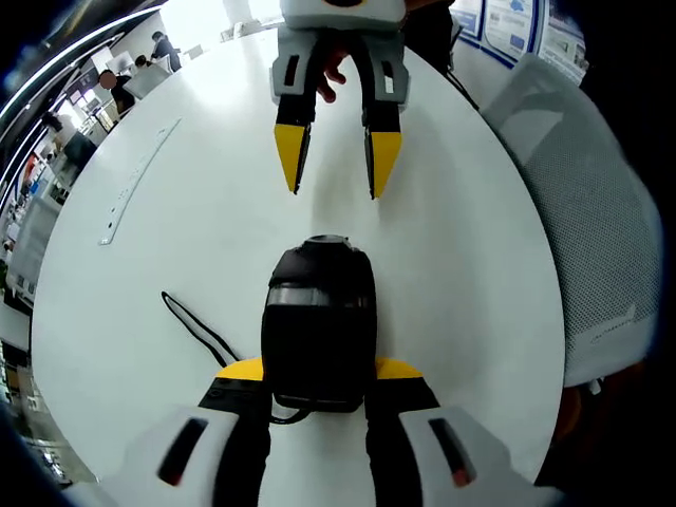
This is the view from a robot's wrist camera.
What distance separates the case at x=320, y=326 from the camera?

Looks like 72 mm.

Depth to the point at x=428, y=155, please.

215 mm or so.

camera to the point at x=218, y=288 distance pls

Around 169 mm.

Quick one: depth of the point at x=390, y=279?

163 mm or so.

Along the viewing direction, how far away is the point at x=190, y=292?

It's about 170 mm away.

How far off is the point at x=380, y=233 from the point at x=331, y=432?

Around 159 mm, point to point.

